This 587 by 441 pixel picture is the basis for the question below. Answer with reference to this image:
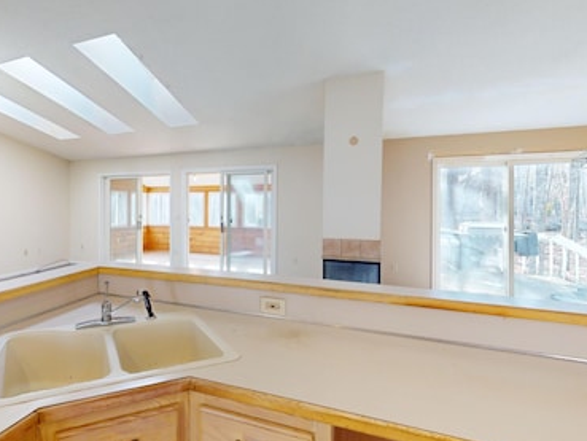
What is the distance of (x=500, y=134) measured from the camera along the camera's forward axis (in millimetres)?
5267

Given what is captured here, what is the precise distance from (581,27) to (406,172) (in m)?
2.82

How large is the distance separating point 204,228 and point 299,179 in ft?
9.35

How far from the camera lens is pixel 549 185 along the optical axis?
5331 mm

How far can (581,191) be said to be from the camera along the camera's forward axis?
17.3ft

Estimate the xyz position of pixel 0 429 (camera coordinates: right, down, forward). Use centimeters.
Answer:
(-68, 49, 74)

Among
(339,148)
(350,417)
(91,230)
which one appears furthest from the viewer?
(91,230)

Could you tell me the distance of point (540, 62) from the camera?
3.22 meters

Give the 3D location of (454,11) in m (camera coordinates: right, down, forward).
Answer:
(0.92, -1.27, 2.48)

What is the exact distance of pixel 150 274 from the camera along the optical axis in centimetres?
187

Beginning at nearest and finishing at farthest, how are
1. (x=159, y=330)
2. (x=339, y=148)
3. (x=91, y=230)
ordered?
1. (x=159, y=330)
2. (x=339, y=148)
3. (x=91, y=230)

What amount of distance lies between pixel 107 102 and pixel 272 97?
1.86 meters

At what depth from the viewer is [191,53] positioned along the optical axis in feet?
9.29

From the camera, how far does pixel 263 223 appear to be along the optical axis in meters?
5.91

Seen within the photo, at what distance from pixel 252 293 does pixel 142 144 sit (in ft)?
14.2

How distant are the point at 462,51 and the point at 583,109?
219 cm

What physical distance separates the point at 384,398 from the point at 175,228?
535cm

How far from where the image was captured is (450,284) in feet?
18.5

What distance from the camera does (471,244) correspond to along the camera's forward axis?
18.2 ft

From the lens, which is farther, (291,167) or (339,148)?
(291,167)

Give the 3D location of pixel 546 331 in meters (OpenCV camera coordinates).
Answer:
(0.82, 0.37, 1.52)

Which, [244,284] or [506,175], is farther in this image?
[506,175]

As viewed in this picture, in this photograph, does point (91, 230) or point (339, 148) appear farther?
point (91, 230)
